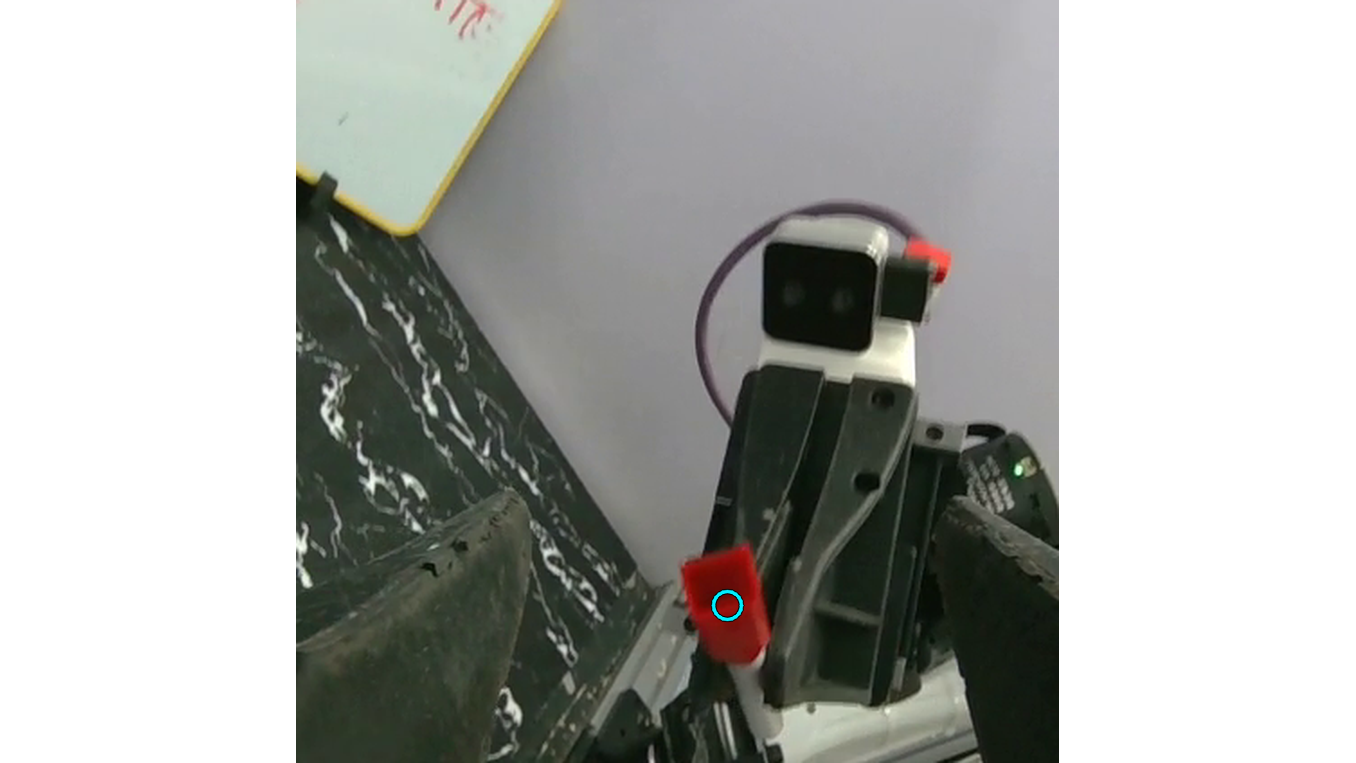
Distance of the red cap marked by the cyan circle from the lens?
Roughly 5.5 inches.
